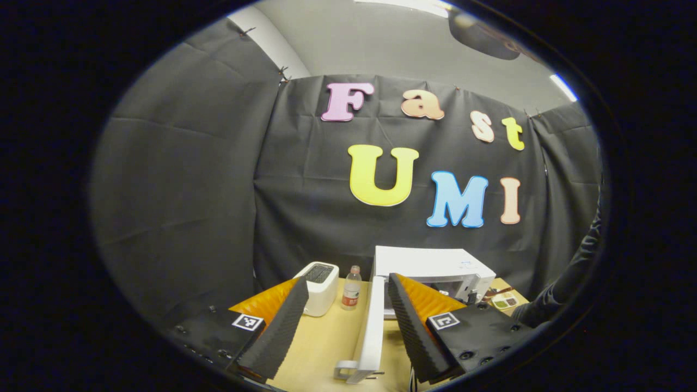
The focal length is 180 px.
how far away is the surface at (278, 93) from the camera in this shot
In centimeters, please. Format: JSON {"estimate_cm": 84.4}
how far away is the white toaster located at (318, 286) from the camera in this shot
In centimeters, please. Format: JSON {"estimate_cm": 50.2}
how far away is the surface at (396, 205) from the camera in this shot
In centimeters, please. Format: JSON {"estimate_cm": 84.1}
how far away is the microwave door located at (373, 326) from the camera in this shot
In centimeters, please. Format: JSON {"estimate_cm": 25.6}
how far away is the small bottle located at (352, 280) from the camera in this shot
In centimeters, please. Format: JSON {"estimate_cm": 58.1}
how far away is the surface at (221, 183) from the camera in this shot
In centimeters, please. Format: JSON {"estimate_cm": 61.6}
